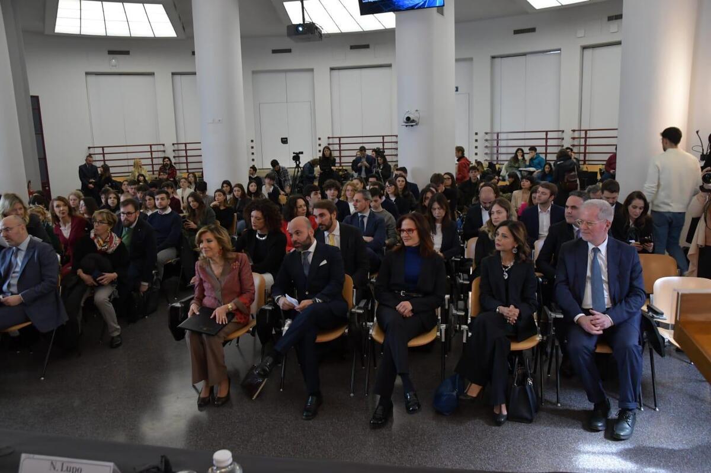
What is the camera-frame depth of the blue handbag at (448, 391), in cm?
351.6
